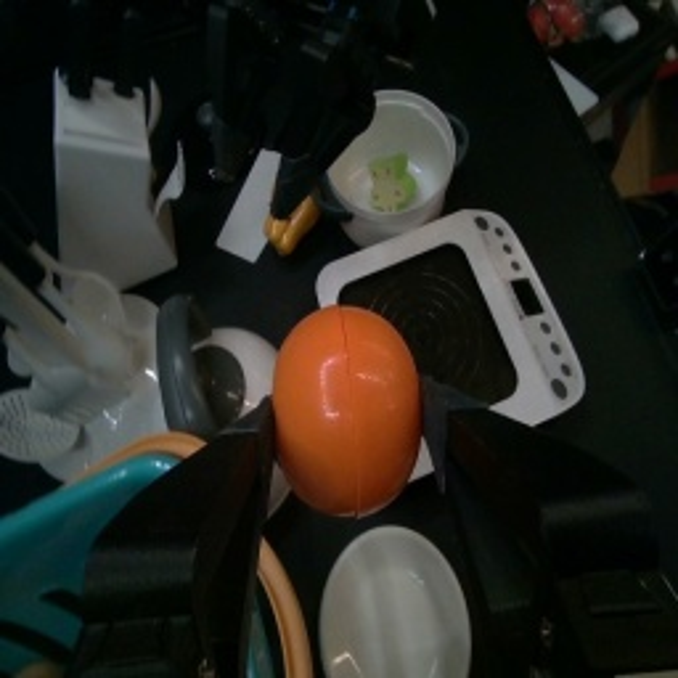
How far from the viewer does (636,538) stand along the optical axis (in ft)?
0.24

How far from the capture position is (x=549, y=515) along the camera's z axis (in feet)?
0.24

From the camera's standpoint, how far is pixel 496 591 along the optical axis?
103mm

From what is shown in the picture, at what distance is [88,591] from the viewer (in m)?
0.07
